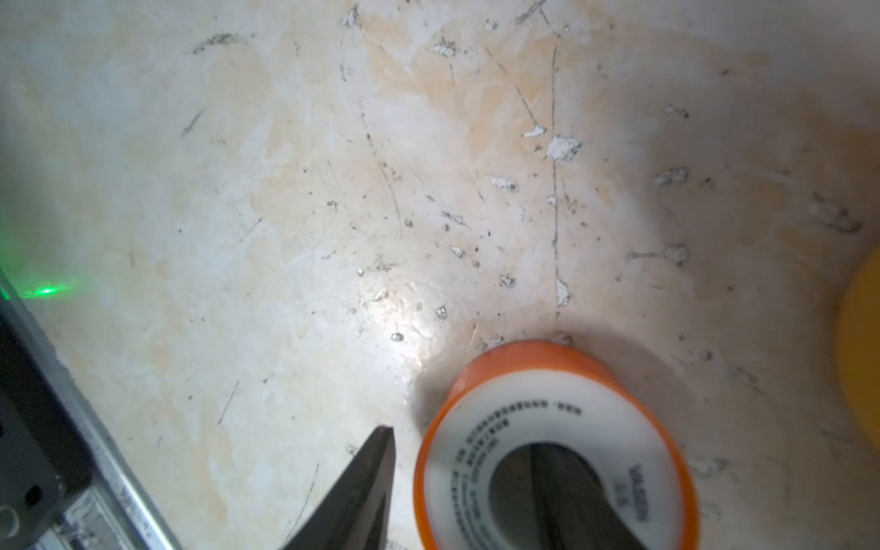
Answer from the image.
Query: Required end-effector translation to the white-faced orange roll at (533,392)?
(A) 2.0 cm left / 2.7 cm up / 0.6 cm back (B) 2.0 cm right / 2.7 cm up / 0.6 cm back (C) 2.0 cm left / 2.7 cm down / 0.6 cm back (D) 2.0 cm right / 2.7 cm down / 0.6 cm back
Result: B
